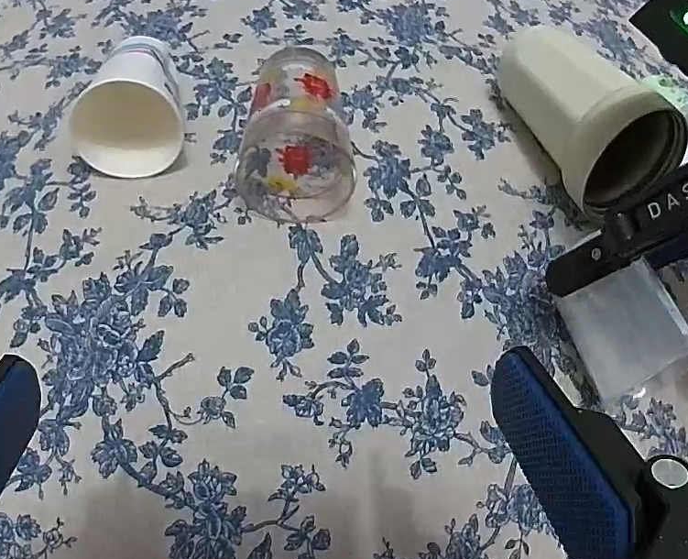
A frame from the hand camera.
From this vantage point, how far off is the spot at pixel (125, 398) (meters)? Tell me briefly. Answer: The spot at pixel (125, 398) lies at roughly 0.248 m from the camera.
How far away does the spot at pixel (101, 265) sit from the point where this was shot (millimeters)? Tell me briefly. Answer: The depth of the spot at pixel (101, 265) is 289 mm.
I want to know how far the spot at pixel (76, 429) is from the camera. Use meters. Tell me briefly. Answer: The spot at pixel (76, 429) lies at roughly 0.234 m from the camera.
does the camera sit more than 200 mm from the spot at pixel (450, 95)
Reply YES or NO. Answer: YES
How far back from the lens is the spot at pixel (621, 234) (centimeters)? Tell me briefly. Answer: Looking through the camera, the spot at pixel (621, 234) is about 20.6 cm away.
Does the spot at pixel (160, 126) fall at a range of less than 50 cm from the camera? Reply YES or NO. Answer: YES
